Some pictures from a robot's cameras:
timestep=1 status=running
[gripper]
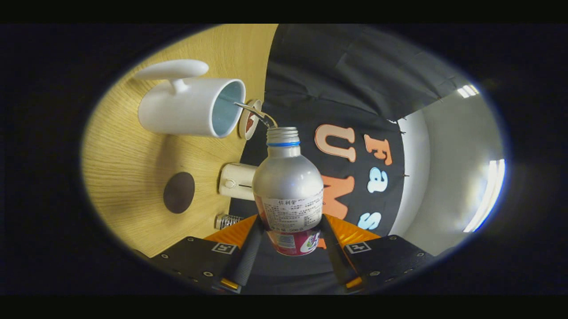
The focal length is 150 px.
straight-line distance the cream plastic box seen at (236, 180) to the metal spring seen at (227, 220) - 22.1 centimetres
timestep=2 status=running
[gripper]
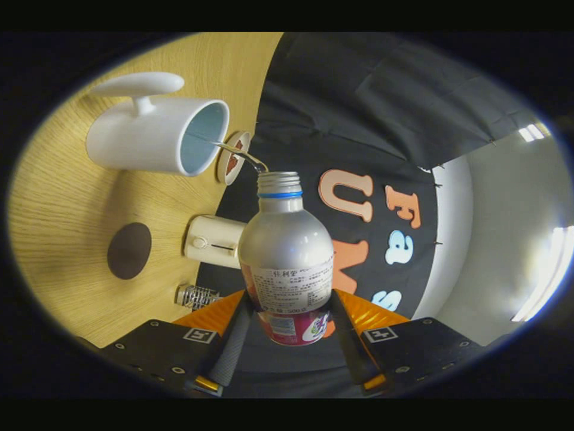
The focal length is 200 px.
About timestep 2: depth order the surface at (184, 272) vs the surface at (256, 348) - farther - the surface at (256, 348)
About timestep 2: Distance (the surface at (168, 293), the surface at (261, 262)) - 49.1 centimetres
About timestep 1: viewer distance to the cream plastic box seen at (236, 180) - 47.1 centimetres
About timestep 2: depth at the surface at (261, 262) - 10.5 centimetres
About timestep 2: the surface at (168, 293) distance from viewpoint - 42.3 centimetres
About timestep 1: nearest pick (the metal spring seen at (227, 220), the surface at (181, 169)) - the surface at (181, 169)
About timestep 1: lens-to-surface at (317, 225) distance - 12.5 centimetres
